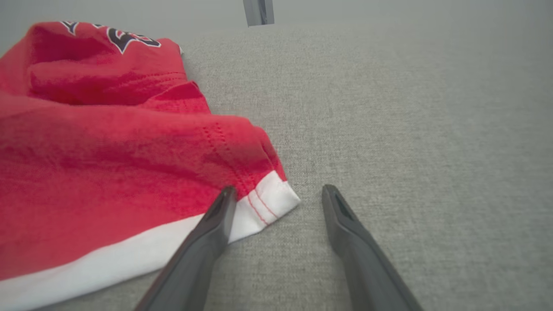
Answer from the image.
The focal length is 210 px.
Ranking pixel (x=489, y=90) and the garment at (x=108, y=172) by distance from the camera, which comes out farther?
Answer:
pixel (x=489, y=90)
Work out how far pixel (x=275, y=60) is from the camera's viewpoint.
Answer:
18.1 cm
For the log: distance between the garment at (x=108, y=172) and pixel (x=49, y=93)?
Answer:
7.4 cm
Is pixel (x=265, y=16) more distant from the camera than 84 cm?
Answer:
nope
